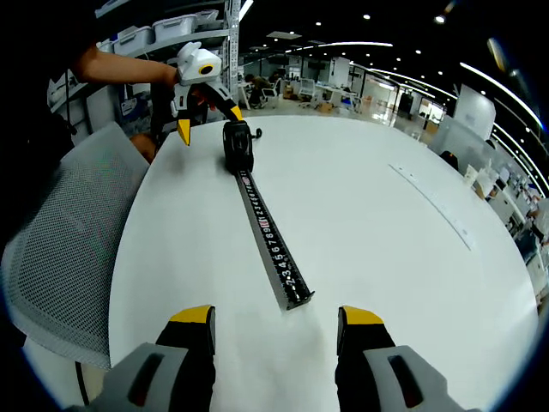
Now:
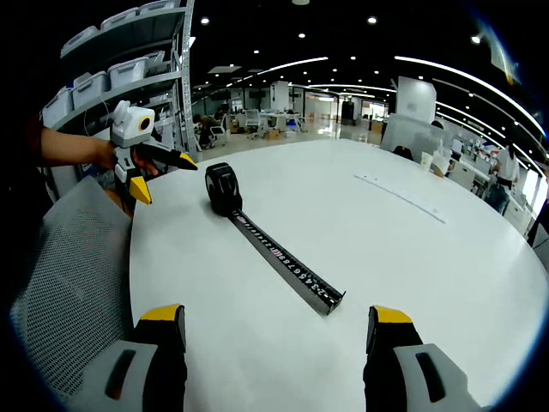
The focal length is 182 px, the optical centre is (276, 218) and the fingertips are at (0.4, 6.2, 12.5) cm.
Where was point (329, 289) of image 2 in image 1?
[299, 282]
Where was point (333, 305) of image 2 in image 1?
[295, 303]
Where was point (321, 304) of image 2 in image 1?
[284, 296]
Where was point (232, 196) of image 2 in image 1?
[244, 155]
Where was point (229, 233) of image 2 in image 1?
[230, 191]
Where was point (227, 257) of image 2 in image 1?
[217, 216]
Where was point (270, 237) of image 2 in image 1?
[265, 205]
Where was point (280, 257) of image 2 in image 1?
[265, 230]
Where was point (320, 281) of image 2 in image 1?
[294, 269]
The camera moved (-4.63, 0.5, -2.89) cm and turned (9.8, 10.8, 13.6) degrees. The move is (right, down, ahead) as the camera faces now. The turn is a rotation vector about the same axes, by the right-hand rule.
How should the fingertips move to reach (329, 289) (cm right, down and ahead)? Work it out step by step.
In image 1: (299, 282)
Lens distortion: small
Without the rotation = (299, 282) rotated by (-9.8, -10.8, -13.6) degrees = (284, 314)
Disparity in x = 284 - 329 = -45 px
Pixels from centre = 284 - 276 = 8 px
Depth = (focal length * move right - pixels from centre * move ahead) / disparity = (182 * (-4.63) - 8 * (-2.89)) / (-45) = (-842.66 - (-23.12)) / (-45) = -819.54 / (-45) = 18.2 cm
Right of the camera ≈ 5.7 cm
Down from the camera ≈ 7.8 cm
From the fingertips = (right, down, depth) - fingertips = (5.7, 7.8, 18.2) - (0.4, 6.2, 12.5) = (5.3, 1.6, 5.7) cm
Is that point where the fingertips would close? no
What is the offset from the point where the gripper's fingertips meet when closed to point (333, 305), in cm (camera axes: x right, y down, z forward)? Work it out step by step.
In image 1: (295, 303)
Lens distortion: too large to triangulate
Estimated depth ≈ 16.2 cm
Right of the camera ≈ 5.7 cm
Down from the camera ≈ 8.8 cm
From the fingertips = (right, down, depth) - fingertips = (5.7, 8.8, 16.2) - (0.4, 6.2, 12.5) = (5.3, 2.6, 3.7) cm
Is that point where the fingertips would close? no
